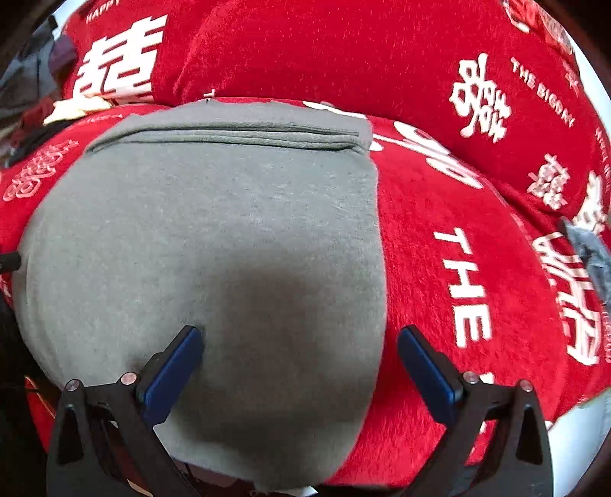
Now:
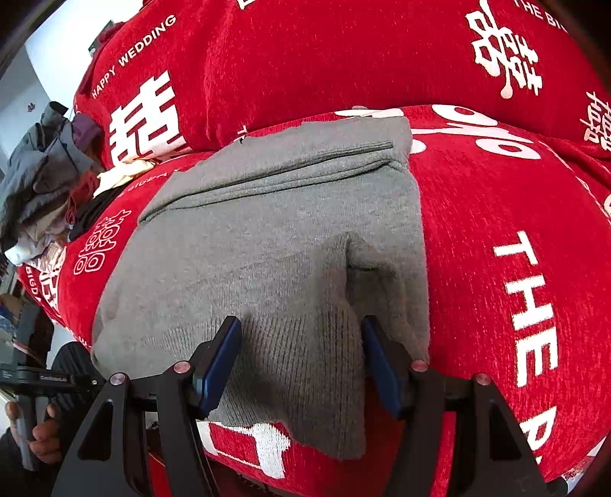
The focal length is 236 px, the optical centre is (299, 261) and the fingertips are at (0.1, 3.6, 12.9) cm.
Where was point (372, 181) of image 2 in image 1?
[335, 156]
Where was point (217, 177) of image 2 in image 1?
[183, 120]
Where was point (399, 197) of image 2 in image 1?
[360, 171]
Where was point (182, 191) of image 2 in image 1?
[143, 125]
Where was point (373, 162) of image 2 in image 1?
[339, 142]
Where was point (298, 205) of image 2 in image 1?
[263, 159]
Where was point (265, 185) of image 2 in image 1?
[232, 135]
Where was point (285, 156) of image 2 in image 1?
[256, 118]
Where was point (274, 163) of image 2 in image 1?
[245, 120]
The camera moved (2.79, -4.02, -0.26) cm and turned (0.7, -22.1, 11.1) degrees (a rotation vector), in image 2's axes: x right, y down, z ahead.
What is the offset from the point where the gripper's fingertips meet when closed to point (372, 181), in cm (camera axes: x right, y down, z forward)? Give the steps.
Match in image 1: (335, 156)
Lens distortion: small
Corrected for the turn = (335, 156) rotated by (-0.7, 22.1, -11.1) degrees = (413, 131)
Disparity in y = 131 - 181 = -50 px
Pixels from centre = 131 - 261 = -130 px
Depth = (focal length * move down - pixels from centre * move ahead) / disparity = (236 * (-4.02) - (-130) * (-0.26)) / (-50) = (-948.72 - 33.8) / (-50) = -982.52 / (-50) = 19.7 cm
Right of the camera ~ 6.6 cm
Down from the camera ~ -7.2 cm
From the fingertips = (right, down, depth) - fingertips = (6.6, -7.2, 19.7) - (0.1, 3.6, 12.9) = (6.5, -10.8, 6.8) cm
Between the fingers? no
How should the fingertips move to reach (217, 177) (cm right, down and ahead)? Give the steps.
Match in image 1: (183, 120)
Lens distortion: too large to triangulate
Depth ~ 25.8 cm
Right of the camera ~ -9.9 cm
Down from the camera ~ -10.1 cm
From the fingertips = (right, down, depth) - fingertips = (-9.9, -10.1, 25.8) - (0.1, 3.6, 12.9) = (-10.0, -13.7, 12.9) cm
Between the fingers? no
